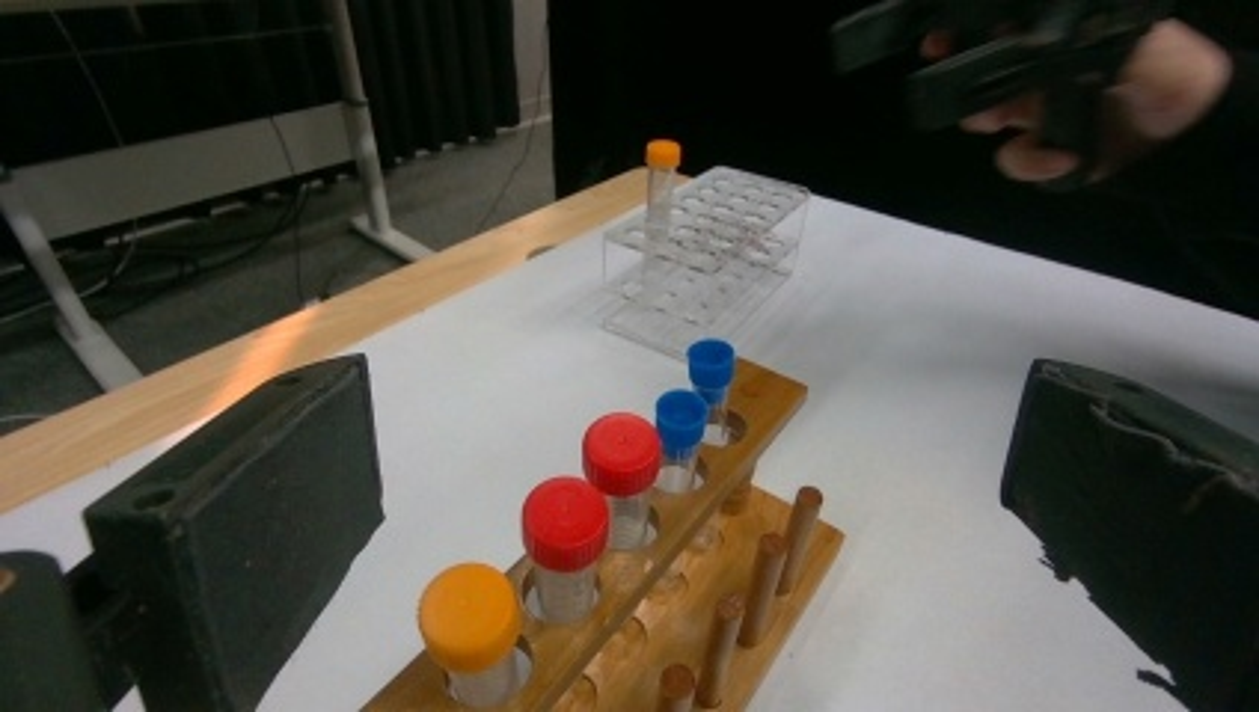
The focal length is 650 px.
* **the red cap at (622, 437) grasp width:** 2.0cm
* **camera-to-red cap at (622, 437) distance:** 17.1cm
